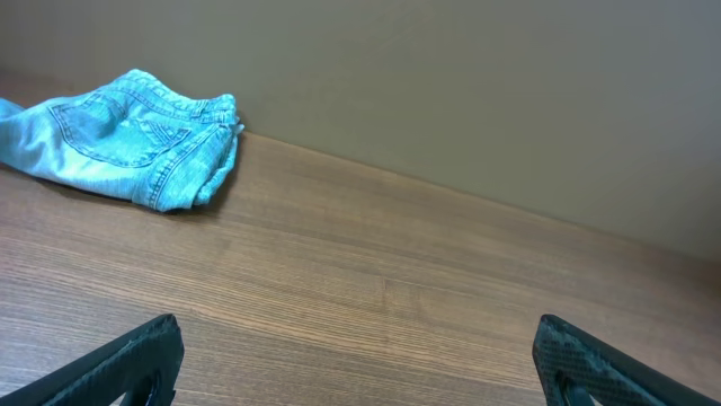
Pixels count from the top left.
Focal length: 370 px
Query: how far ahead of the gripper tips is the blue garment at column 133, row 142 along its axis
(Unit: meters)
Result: Something like 0.336 meters.
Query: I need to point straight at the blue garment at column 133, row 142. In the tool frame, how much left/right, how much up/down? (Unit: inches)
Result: It's 10.4 inches to the left and 1.9 inches down in the gripper's frame.
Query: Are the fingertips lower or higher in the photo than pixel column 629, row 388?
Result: The fingertips are higher in the photo.
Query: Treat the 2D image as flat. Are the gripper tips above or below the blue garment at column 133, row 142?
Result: The gripper tips appear below the blue garment at column 133, row 142 in the 2D image.
